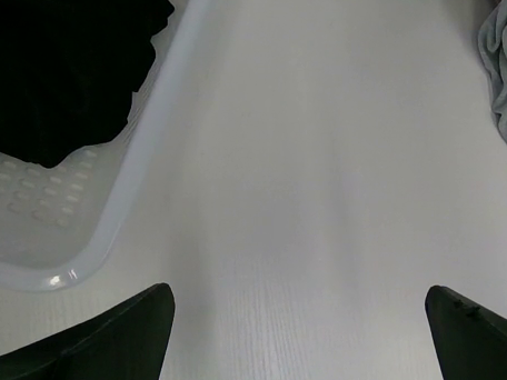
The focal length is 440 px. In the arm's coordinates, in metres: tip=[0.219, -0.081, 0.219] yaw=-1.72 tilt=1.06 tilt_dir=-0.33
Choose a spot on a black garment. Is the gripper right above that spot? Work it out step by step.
Black garment: pixel (40, 57)
Where the gripper would land: (221, 303)
Offset right in the image: about -0.128 m
Offset up in the image: about 0.150 m
Image right, in the arm's axes = (cos(yaw), sin(yaw)) = (cos(-1.72), sin(-1.72)) = (-0.149, -0.989)
Image up, in the arm's axes = (-sin(yaw), cos(yaw)) = (0.989, -0.149)
Move = offset right * image right + offset up * image up = -0.128 * (-0.149, -0.989) + 0.150 * (0.989, -0.149) = (0.167, 0.104) m
Target = tip + move = (0.219, -0.081) + (0.167, 0.104) = (0.386, 0.023) m
Distance to move = sqrt(0.167^2 + 0.104^2) = 0.197 m
Lined up (within 0.02 m)? 0.197 >= 0.02, so no
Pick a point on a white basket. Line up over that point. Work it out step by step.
White basket: pixel (140, 157)
Where the gripper would land: (221, 303)
Offset right in the image: about -0.063 m
Offset up in the image: about 0.081 m
Image right, in the arm's axes = (cos(yaw), sin(yaw)) = (cos(-1.72), sin(-1.72)) = (-0.149, -0.989)
Image up, in the arm's axes = (-sin(yaw), cos(yaw)) = (0.989, -0.149)
Move = offset right * image right + offset up * image up = -0.063 * (-0.149, -0.989) + 0.081 * (0.989, -0.149) = (0.089, 0.050) m
Target = tip + move = (0.219, -0.081) + (0.089, 0.050) = (0.308, -0.031) m
Distance to move = sqrt(0.089^2 + 0.050^2) = 0.102 m
Lined up before moving (within 0.02 m)? 0.102 >= 0.02, so no
